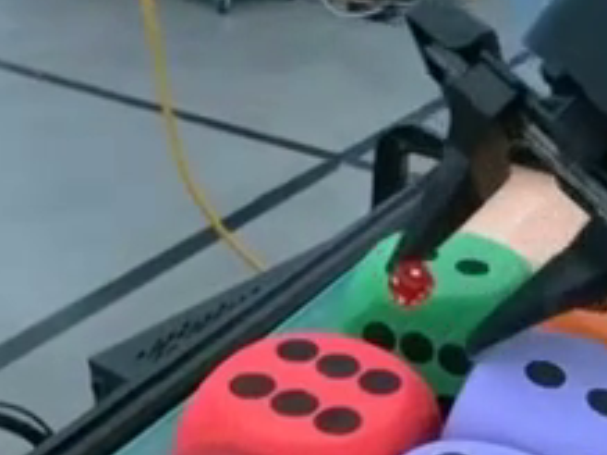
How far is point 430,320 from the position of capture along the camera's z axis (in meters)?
0.416

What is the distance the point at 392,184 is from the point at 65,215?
6.304 ft

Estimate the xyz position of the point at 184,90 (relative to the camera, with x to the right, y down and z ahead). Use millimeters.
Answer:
(-394, -475, 3441)

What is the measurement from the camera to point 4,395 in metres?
1.860

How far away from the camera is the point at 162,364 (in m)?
0.465

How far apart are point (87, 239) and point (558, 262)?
2.159 metres

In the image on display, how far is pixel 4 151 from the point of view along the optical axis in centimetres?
290.6

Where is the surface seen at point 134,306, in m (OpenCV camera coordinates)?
(-0.364, 0.183, 2.146)

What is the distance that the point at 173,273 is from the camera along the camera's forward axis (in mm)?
2273

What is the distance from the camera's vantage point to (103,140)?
118.82 inches

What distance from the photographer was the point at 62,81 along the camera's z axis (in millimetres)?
3474

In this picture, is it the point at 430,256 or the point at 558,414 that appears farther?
the point at 430,256

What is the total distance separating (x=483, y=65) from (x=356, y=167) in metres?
2.506

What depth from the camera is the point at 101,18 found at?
419.4cm

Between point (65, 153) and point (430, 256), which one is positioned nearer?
point (430, 256)

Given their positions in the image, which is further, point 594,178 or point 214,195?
point 214,195

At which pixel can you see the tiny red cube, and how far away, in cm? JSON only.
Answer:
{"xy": [408, 281], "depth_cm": 40.4}

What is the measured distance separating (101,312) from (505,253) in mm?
1766
